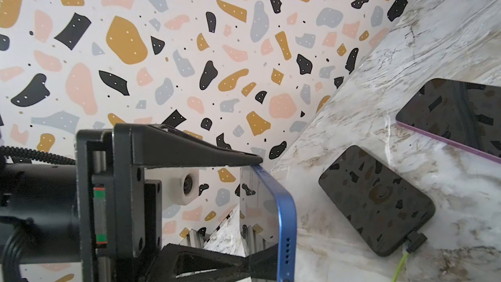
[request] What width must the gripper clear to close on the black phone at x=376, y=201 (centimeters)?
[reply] About 7 centimeters across.
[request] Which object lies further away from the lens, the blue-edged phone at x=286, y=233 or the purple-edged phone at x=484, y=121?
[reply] Farther: the purple-edged phone
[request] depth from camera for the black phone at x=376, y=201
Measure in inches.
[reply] 11 inches, roughly.
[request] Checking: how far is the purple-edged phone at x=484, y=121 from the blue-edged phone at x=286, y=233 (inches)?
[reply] I get 10 inches.
